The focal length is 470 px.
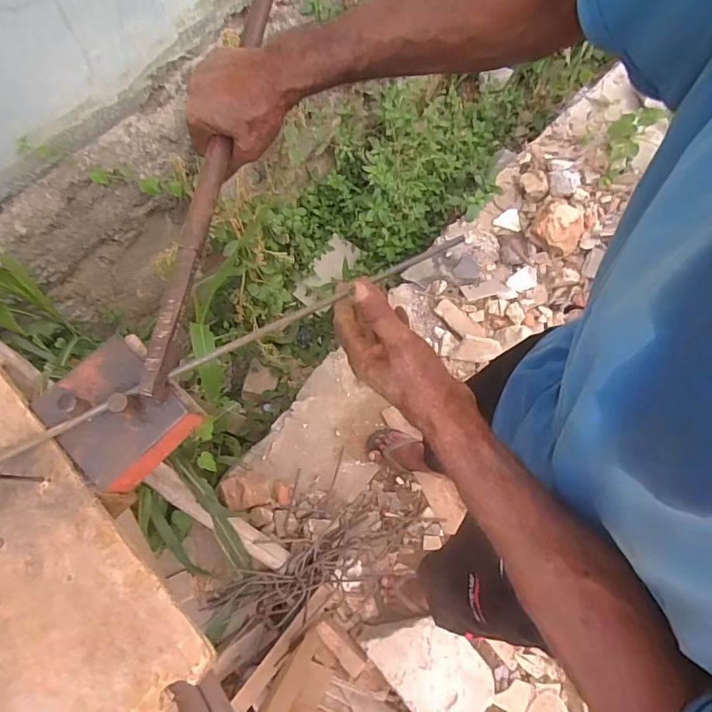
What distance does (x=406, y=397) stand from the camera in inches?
13.60

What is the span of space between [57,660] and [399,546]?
1.06m

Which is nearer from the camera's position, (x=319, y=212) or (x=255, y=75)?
(x=255, y=75)

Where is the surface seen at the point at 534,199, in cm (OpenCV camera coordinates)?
(61.8, -54.2, 161.4)

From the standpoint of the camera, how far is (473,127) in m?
2.16

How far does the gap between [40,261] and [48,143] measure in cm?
28.1

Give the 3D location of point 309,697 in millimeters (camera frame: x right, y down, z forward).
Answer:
(-113, 822, 1120)

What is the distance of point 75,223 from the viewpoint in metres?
1.19

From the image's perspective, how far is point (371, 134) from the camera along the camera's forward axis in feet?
6.12

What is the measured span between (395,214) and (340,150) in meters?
0.32

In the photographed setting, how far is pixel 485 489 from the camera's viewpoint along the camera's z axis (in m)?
0.33

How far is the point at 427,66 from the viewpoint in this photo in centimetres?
38.0

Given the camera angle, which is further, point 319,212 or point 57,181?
point 319,212

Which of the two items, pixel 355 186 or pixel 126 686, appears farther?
pixel 355 186

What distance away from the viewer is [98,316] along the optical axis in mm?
1420

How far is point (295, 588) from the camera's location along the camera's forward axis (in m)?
1.15

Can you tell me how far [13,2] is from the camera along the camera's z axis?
0.87 m

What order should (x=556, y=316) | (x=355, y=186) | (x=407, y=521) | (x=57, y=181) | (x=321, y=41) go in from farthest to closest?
1. (x=355, y=186)
2. (x=556, y=316)
3. (x=407, y=521)
4. (x=57, y=181)
5. (x=321, y=41)

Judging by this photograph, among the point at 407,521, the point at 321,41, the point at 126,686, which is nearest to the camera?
the point at 126,686

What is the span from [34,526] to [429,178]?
6.174 ft

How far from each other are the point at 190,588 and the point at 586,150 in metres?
1.93

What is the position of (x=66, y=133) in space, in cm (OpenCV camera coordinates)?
(-67.3, -51.8, 108.0)

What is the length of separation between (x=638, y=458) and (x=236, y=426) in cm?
168.9
